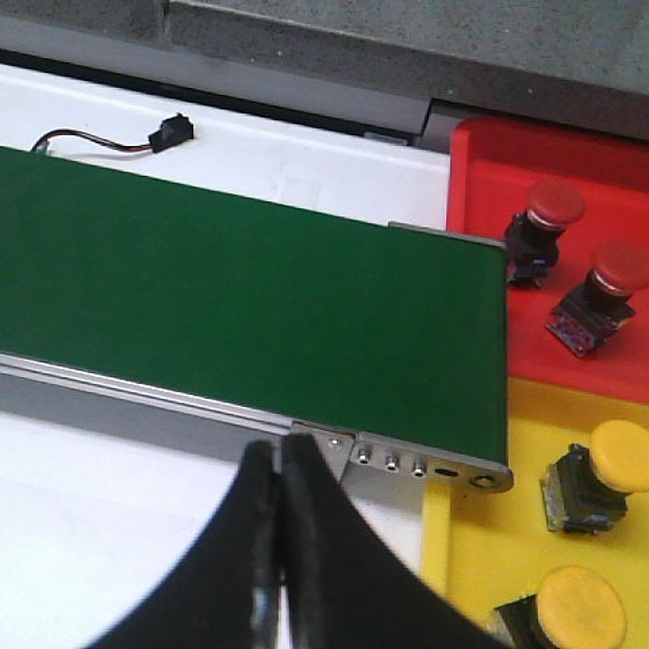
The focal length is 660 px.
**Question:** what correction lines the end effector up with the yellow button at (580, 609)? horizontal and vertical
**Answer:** The planar move that aligns the end effector with the yellow button at (580, 609) is 5.0 inches right and 5.9 inches down.

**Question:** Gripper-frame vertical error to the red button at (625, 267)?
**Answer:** The TCP, moving up or down in the gripper's own frame to center on the red button at (625, 267), needs to go 1.9 inches down.

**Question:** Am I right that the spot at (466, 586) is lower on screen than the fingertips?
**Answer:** Yes.

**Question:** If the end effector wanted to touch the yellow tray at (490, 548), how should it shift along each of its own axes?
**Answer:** The displacement from the fingertips to the yellow tray at (490, 548) in the end-effector frame is 4.6 inches right, 7.4 inches down and 8.2 inches forward.

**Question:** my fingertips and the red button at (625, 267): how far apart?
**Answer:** The gap from the gripper tips to the red button at (625, 267) is around 14.2 inches.

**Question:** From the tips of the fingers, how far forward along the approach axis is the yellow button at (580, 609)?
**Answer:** The remaining forward travel before the fingers are even with the yellow button at (580, 609) is 5.0 inches.

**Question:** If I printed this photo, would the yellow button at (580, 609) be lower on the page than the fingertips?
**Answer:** Yes.

